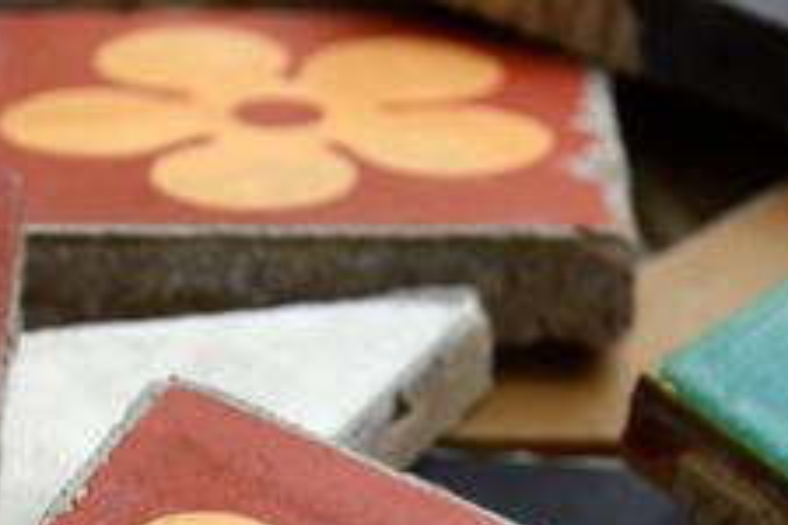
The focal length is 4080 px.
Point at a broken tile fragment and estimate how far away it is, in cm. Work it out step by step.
Position in the image: (250, 362)
Endpoints: (5, 425), (488, 341)
Apparent size = sqrt((488 - 5)^2 + (425 - 341)^2) = 490 px
Real size ≈ 8.5 cm
Distance from the camera = focal length * real size / apparent size = 4080 * 8.5 / 490 = 70.8 cm
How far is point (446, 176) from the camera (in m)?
0.752
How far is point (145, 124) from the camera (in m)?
0.765
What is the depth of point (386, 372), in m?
0.708
